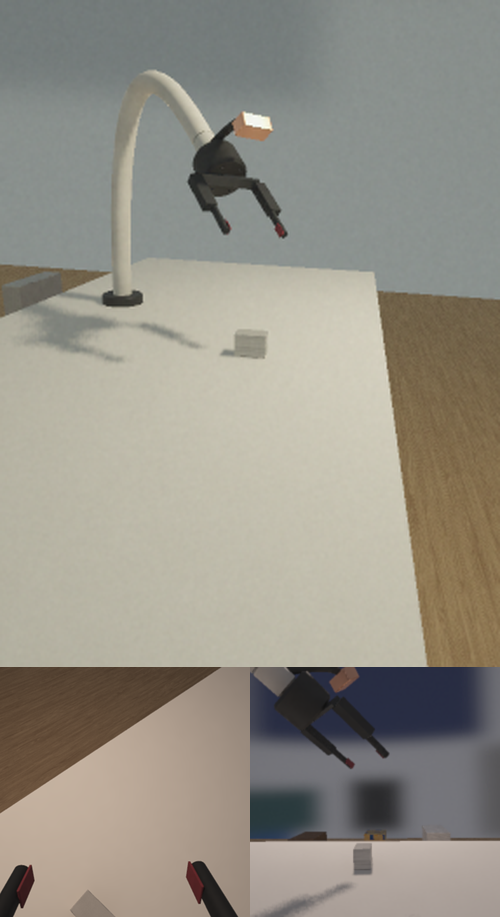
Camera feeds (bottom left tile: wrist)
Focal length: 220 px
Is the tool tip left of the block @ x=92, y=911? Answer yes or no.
no
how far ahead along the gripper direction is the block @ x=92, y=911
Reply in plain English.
The block @ x=92, y=911 lies ahead of the gripper tips, along the gripper axis, by 8.7 cm.
